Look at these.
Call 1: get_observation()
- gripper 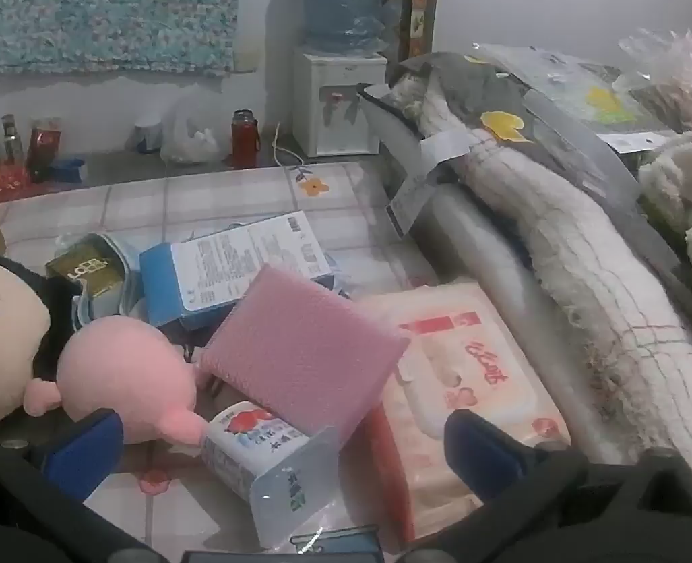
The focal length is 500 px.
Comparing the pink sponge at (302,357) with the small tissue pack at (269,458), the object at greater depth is the pink sponge.
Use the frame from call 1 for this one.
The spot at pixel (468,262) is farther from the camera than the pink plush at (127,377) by 147 millimetres.
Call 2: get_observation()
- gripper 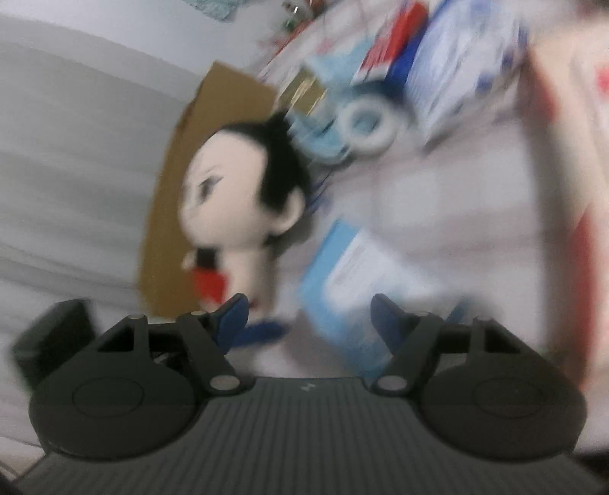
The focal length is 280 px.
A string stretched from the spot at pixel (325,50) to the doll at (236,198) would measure 254 millimetres.
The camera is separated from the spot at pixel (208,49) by 1311 millimetres.
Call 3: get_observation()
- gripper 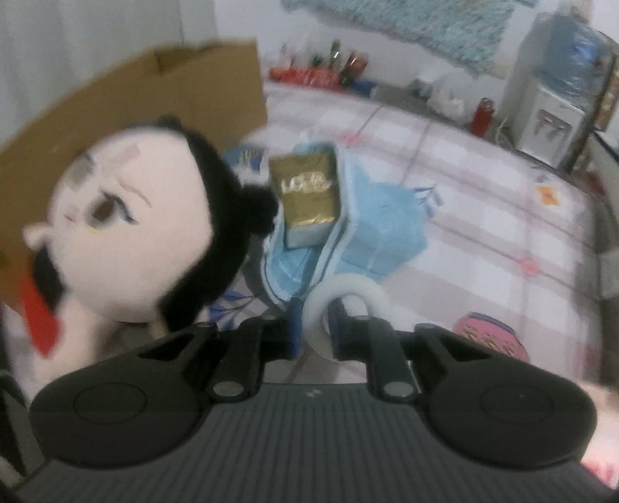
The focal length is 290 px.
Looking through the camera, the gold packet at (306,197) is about 201 millimetres away.
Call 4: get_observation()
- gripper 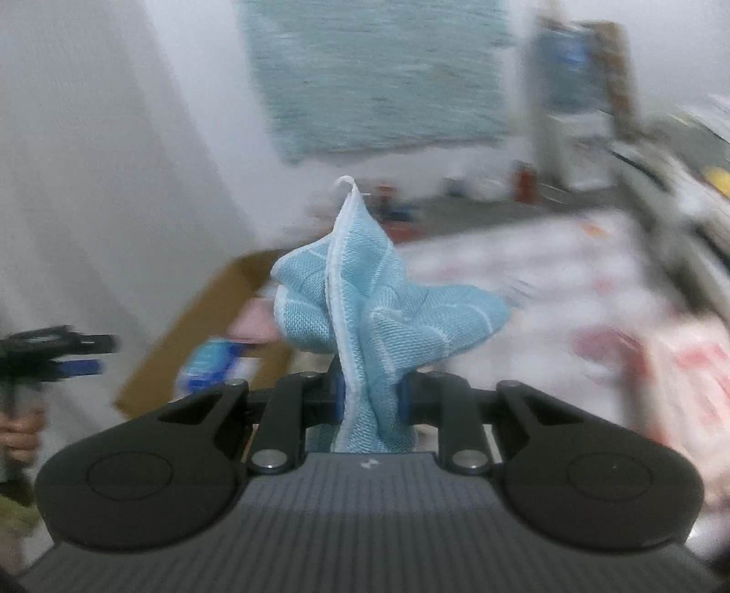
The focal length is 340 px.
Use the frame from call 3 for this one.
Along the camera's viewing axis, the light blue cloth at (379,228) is 192 millimetres out.
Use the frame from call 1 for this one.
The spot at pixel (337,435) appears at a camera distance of 287 millimetres.
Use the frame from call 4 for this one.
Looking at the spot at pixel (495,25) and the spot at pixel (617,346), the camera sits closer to the spot at pixel (617,346).
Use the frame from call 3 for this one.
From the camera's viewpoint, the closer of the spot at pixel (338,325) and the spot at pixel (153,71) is the spot at pixel (338,325).
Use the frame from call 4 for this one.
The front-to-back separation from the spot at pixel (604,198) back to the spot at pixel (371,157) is 482 millimetres.
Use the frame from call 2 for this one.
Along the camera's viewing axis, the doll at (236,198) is 242 millimetres out.
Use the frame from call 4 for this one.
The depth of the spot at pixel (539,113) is 1329 millimetres.
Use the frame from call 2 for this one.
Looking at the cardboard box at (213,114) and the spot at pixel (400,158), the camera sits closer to the spot at pixel (400,158).
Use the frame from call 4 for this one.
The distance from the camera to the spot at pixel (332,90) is 1486 millimetres.
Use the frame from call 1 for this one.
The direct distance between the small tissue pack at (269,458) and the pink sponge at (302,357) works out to 74 millimetres.
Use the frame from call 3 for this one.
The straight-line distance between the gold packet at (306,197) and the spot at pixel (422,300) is 114 millimetres.
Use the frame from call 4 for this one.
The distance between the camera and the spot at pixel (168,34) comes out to 1092 millimetres.
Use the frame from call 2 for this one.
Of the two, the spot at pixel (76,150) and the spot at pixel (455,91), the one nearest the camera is the spot at pixel (455,91).
